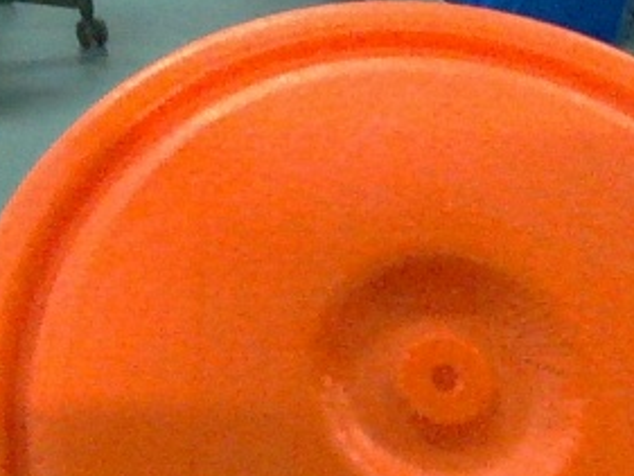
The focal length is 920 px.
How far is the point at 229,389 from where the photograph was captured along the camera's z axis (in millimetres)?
72

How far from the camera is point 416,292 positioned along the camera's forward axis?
0.248 ft

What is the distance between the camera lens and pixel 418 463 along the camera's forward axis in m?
0.074

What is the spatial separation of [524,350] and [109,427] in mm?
34

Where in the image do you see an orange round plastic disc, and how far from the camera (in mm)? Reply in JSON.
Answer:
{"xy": [445, 391], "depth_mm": 74}

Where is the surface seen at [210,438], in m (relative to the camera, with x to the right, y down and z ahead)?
(-0.008, 0.016, 0.071)

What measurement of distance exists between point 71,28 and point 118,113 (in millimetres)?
1880

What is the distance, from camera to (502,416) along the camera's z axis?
7.5cm

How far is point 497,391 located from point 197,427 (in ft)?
0.080

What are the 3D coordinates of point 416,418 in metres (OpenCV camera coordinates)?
(0.008, 0.014, 0.074)

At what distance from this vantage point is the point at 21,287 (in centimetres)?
7.2

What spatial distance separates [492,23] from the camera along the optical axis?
7.6 centimetres

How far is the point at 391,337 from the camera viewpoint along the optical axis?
7.5cm

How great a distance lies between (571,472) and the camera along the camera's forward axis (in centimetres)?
7.4
